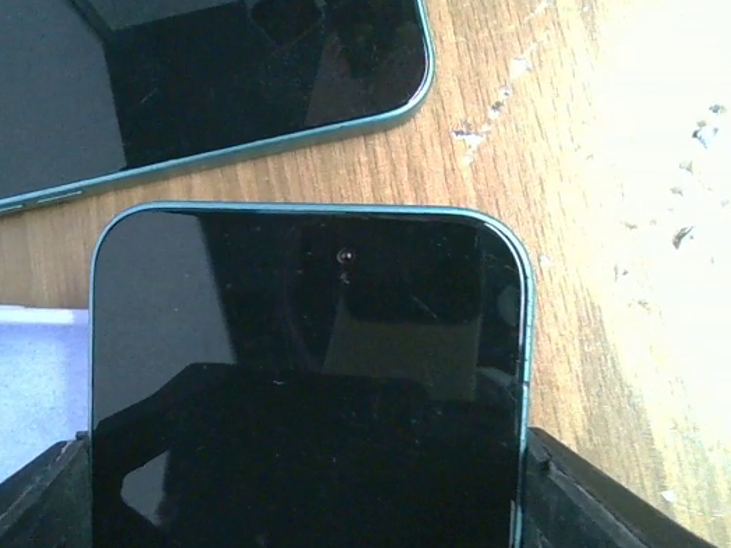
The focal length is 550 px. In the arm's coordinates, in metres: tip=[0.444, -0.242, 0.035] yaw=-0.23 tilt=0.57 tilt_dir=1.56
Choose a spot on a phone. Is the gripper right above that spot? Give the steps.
Phone: pixel (311, 370)
Spot straight below the gripper: (303, 471)
Error right in the picture ~ 0.003 m
Error up in the picture ~ 0.018 m
Picture right, in the arm's axes = (cos(yaw), sin(yaw)) = (cos(-0.23), sin(-0.23)) = (0.974, -0.228)
Picture up, in the arm's axes = (-sin(yaw), cos(yaw)) = (0.228, 0.974)
Move = error right * picture right + error up * picture up = 0.003 * (0.974, -0.228) + 0.018 * (0.228, 0.974) = (0.007, 0.017) m
Target = tip + move = (0.444, -0.242) + (0.007, 0.017) = (0.451, -0.225) m
Length of the move = sqrt(0.007**2 + 0.017**2) = 0.018 m
Lined up (within 0.02 m)? 0.018 < 0.02, so yes
